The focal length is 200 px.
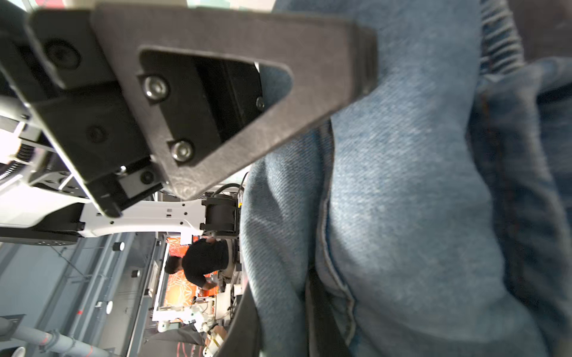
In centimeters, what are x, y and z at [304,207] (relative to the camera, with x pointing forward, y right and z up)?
(7.9, 0.9, -1.2)

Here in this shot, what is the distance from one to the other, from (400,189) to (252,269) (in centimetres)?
5.7

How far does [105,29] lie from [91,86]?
0.063 feet

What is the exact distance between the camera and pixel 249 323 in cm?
6.7

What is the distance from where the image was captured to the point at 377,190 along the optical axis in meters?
0.063

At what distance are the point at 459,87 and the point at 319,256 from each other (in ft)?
0.219

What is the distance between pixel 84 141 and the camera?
0.076 m

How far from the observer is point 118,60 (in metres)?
0.071

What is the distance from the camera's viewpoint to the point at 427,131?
5.4 cm

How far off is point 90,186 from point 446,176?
0.131 m

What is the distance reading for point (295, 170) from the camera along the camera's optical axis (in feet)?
0.256

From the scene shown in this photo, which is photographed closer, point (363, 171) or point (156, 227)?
point (363, 171)

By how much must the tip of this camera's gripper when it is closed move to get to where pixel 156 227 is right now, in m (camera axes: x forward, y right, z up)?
(0.316, -0.259, -0.049)

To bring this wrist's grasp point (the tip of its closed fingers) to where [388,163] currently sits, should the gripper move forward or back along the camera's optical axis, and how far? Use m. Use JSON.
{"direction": "back", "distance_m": 0.036}

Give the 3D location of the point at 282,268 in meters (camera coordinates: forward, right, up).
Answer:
(0.077, 0.000, -0.033)

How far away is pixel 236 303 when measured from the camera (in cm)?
106.1

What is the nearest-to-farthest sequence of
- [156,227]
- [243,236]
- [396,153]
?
[396,153]
[243,236]
[156,227]

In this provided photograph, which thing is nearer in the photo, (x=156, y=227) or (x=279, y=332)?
(x=279, y=332)

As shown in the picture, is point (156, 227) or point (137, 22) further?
point (156, 227)

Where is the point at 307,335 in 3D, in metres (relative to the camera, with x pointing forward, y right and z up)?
(0.075, 0.009, -0.056)

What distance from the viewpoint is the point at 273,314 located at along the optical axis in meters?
0.072

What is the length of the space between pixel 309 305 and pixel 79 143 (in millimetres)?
103

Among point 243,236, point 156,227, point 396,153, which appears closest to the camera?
point 396,153

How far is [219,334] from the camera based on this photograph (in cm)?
112.8

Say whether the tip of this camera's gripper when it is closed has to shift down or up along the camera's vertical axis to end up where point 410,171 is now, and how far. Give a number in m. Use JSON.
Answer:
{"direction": "up", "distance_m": 0.052}

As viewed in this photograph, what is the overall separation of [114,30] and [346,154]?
86mm

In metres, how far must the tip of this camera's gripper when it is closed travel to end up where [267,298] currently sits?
0.025
